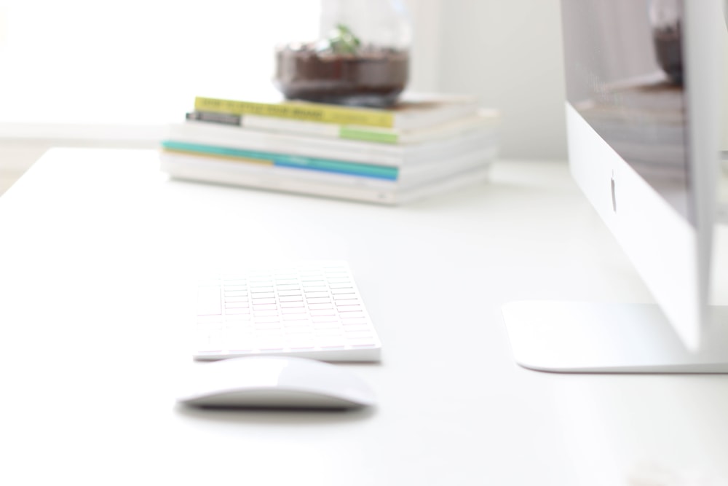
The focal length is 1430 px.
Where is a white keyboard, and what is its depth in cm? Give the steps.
Position in the image: (285, 315)
Endpoints: (197, 314), (370, 320)
Apparent size = √((370 − 197)² + (320 − 314)²) = 173 px
Real size ≈ 11.2 cm
Distance = focal length × real size / apparent size = 1430 × 11.2 / 173 = 92.6 cm
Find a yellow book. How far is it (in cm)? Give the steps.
Position in the image: (351, 114)
Endpoints: (194, 108), (474, 112)
Apparent size = √((474 − 194)² + (112 − 108)²) = 280 px
Real size ≈ 24.7 cm
Distance = focal length × real size / apparent size = 1430 × 24.7 / 280 = 126.1 cm
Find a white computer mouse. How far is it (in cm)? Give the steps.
Position in the image: (275, 384)
Endpoints: (185, 382), (370, 388)
Apparent size = √((370 − 185)² + (388 − 382)²) = 185 px
Real size ≈ 10.6 cm
Distance = focal length × real size / apparent size = 1430 × 10.6 / 185 = 81.9 cm
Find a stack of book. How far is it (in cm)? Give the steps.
Position in the image: (335, 148)
Endpoints: (164, 145), (496, 148)
Apparent size = √((496 − 164)² + (148 − 145)²) = 332 px
Real size ≈ 29.3 cm
Distance = focal length × real size / apparent size = 1430 × 29.3 / 332 = 126.2 cm
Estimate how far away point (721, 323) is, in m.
0.932
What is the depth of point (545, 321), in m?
0.944
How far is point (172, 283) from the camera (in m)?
0.995
